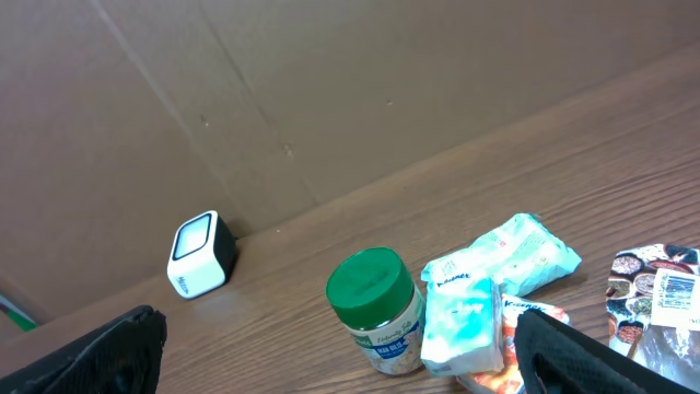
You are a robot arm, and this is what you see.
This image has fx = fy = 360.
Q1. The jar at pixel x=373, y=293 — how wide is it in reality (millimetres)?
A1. ~62 millimetres

